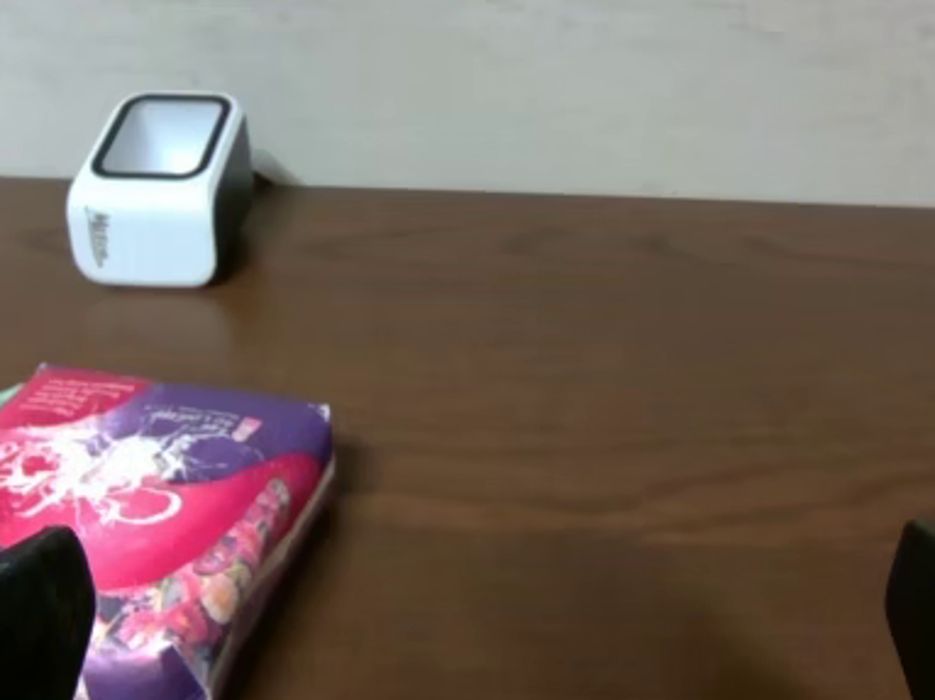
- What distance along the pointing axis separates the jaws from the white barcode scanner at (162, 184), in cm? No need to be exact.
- 37 centimeters
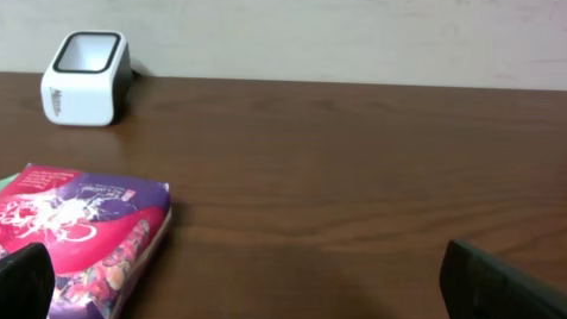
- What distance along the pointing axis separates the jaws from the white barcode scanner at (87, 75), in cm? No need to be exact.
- 37 centimeters
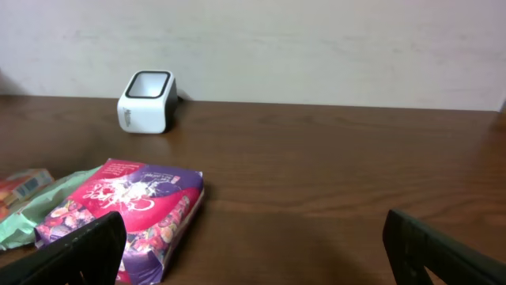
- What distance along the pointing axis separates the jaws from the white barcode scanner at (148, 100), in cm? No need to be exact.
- 37 centimeters
